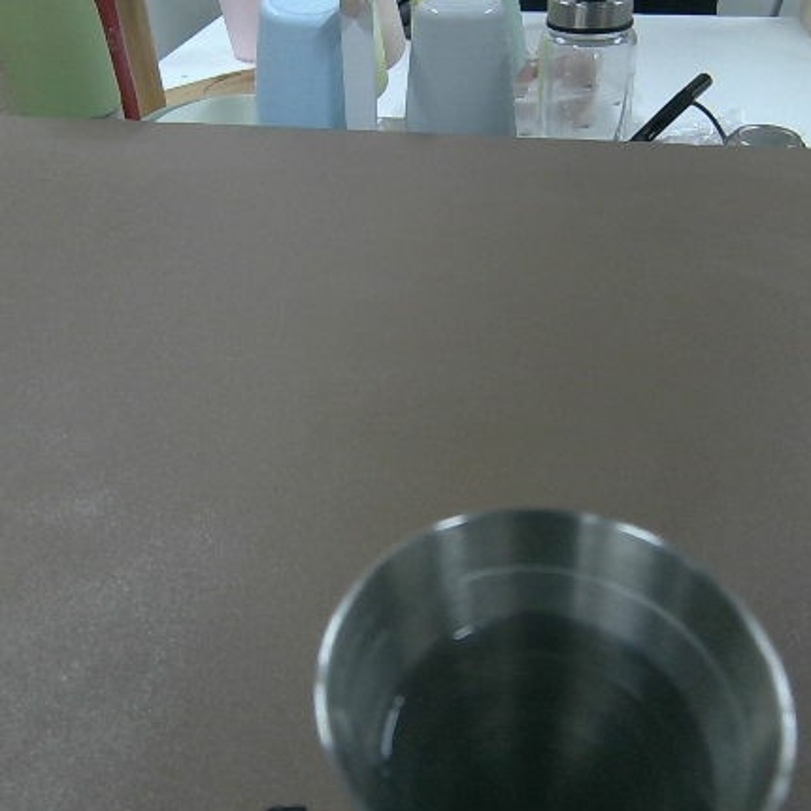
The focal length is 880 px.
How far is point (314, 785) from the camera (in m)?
0.199
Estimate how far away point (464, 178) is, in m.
0.464
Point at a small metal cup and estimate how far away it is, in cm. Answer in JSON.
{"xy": [525, 662], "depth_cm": 11.0}
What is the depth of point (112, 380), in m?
0.327
